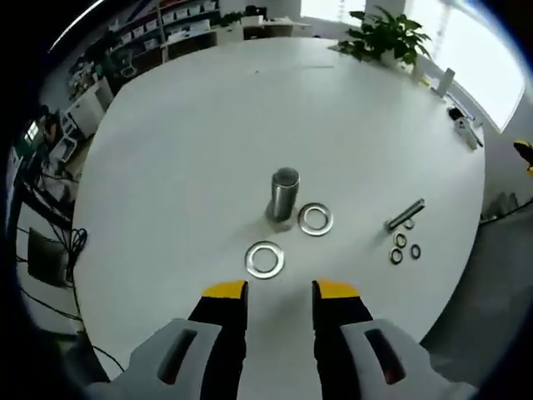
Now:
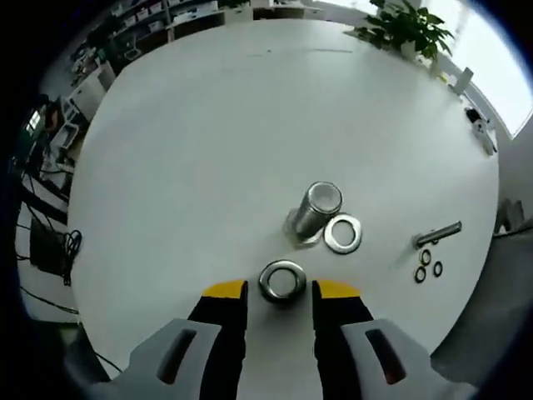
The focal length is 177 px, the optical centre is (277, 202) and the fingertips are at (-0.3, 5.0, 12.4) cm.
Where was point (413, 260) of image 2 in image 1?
[387, 243]
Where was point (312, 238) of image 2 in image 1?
[287, 221]
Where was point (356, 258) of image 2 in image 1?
[330, 241]
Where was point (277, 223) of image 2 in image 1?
[259, 212]
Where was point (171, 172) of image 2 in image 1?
[171, 178]
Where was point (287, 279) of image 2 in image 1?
[268, 258]
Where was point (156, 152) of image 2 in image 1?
[157, 161]
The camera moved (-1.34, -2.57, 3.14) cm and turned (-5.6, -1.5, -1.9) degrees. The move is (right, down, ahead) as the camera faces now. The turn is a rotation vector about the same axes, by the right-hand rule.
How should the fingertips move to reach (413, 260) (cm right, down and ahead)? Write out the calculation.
Same point in image 1: (387, 243)
Lens distortion: too large to triangulate
Estimated depth ≈ 13.4 cm
Right of the camera ≈ 14.0 cm
Down from the camera ≈ 5.9 cm
Offset = (right, down, depth) - fingertips = (14.0, 5.9, 13.4) - (-0.3, 5.0, 12.4) = (14.3, 0.9, 1.0) cm
Between the fingers? no
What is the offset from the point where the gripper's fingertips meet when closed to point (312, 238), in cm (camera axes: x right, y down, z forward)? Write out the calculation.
Same point in image 1: (287, 221)
Lens distortion: small
With the camera's turn undone = (287, 221) rotated by (5.6, 1.5, 1.9) degrees = (291, 204)
Parallax in y = 204 - 238 = -34 px
Pixels from centre = 204 - 202 = 2 px
Depth = (focal length * move down - pixels from centre * move ahead) / parallax = (177 * (-2.57) - 2 * 3.14) / (-34) = (-454.89 - 6.28) / (-34) = -461.17 / (-34) = 13.6 cm
Right of the camera = (x - centre x) * depth / focal length = (312 - 277) * 13.6 / 177 = 2.7 cm
Down from the camera = (y - centre y) * depth / focal length = (238 - 202) * 13.6 / 177 = 2.8 cm
Offset = (right, down, depth) - fingertips = (2.7, 2.8, 13.6) - (-0.3, 5.0, 12.4) = (3.0, -2.2, 1.2) cm
Between the fingers? no
